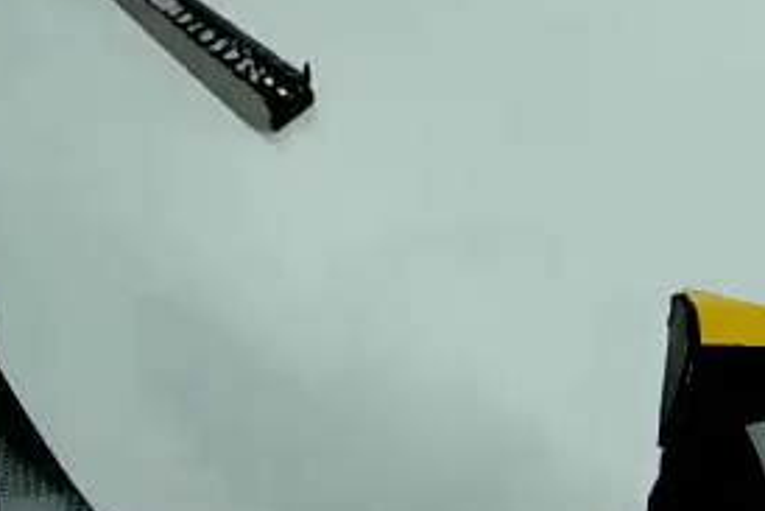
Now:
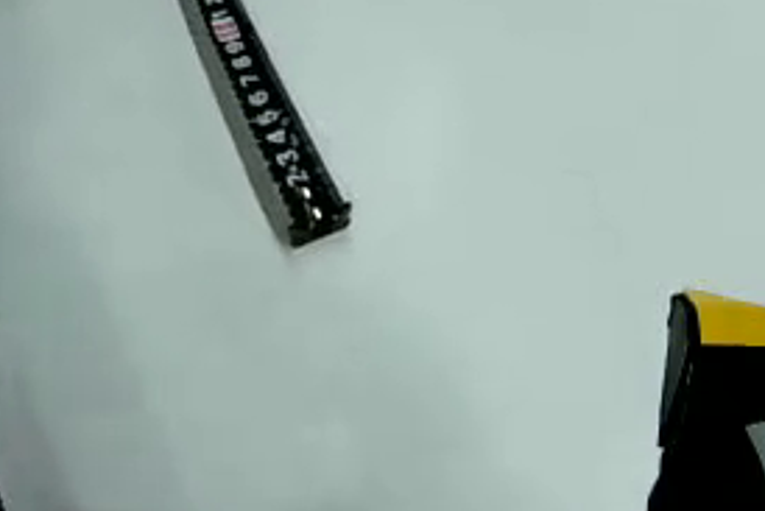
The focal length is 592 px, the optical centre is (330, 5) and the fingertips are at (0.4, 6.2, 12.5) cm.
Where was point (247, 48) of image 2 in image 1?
[187, 8]
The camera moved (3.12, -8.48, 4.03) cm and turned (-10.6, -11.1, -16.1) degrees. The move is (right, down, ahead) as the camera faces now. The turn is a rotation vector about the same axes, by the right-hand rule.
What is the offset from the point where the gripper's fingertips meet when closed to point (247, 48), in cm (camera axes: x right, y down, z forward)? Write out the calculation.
In image 1: (187, 8)
Lens distortion: small
With the camera's turn undone = (187, 8) rotated by (10.6, 11.1, 16.1) degrees = (322, -124)
Disparity in y = -124 - 48 = -172 px
Pixels from centre = -124 - 5 = -129 px
Depth = (focal length × move down - pixels from centre × move ahead) / disparity = (592 × (-8.48) - (-129) × 4.03) / (-172) = (-5020.16 - (-519.87)) / (-172) = -4500.29 / (-172) = 26.2 cm
Right of the camera = (x - centre x) × depth / focal length = (247 - 330) × 26.2 / 592 = -3.7 cm
Down from the camera = (y - centre y) × depth / focal length = (48 - 5) × 26.2 / 592 = 1.9 cm
Offset = (right, down, depth) - fingertips = (-3.7, 1.9, 26.2) - (0.4, 6.2, 12.5) = (-4.1, -4.3, 13.7) cm
Would closing now pinch that exact spot? no
